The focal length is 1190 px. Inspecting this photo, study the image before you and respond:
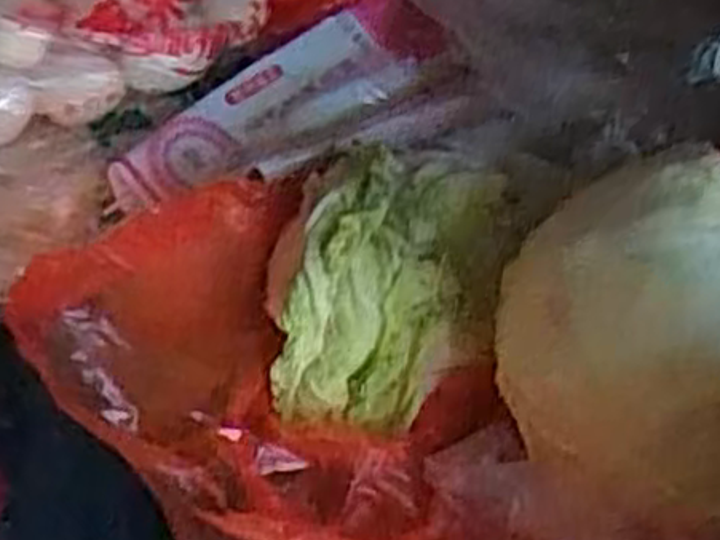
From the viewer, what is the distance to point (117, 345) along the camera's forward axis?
17.33 inches

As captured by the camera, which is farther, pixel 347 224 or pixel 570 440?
pixel 347 224

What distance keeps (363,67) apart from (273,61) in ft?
0.17

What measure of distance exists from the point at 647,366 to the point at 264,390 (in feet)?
0.56

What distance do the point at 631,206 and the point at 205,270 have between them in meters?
0.18

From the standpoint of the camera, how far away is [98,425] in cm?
43.3

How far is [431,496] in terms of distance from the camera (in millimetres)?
469

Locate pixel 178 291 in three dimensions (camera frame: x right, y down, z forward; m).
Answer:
(-0.076, 0.009, 0.494)

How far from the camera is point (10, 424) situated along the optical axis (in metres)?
0.74

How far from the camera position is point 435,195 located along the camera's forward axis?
508 mm

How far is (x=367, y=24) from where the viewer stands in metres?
0.68

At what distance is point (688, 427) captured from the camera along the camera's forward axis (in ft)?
1.37

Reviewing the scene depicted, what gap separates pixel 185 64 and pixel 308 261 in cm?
20.8

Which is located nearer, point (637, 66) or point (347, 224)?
point (347, 224)

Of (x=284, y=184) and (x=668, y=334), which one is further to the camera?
(x=284, y=184)

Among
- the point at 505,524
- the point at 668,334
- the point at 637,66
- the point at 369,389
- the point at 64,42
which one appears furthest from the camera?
the point at 64,42

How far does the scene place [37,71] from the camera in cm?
63.6

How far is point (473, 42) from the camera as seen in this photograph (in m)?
0.64

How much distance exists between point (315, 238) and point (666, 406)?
162mm

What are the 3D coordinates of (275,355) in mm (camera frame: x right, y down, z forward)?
(-36, 37, 510)

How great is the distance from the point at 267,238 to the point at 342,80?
0.16 meters

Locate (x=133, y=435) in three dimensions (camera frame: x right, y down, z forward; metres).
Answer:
(-0.084, 0.061, 0.437)

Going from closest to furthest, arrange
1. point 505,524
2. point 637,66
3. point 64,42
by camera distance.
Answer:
point 505,524
point 637,66
point 64,42
